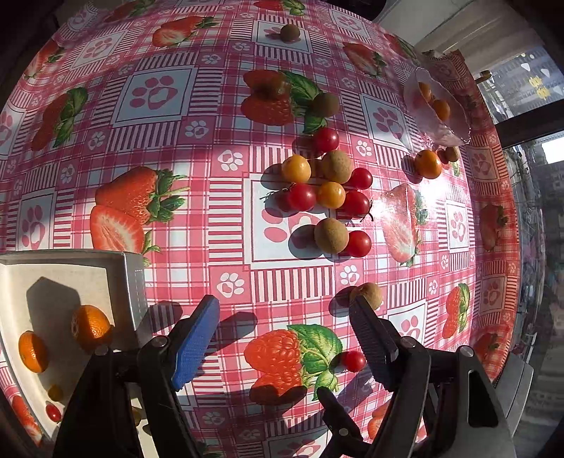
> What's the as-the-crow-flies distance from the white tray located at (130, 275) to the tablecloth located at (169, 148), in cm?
10.2cm.
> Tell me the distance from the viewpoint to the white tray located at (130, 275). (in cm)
10.7cm.
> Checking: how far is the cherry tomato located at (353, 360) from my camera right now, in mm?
164mm.
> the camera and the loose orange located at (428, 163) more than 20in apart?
Nope.
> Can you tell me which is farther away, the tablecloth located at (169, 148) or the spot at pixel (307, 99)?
The spot at pixel (307, 99).
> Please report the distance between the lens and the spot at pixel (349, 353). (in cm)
17.0cm.
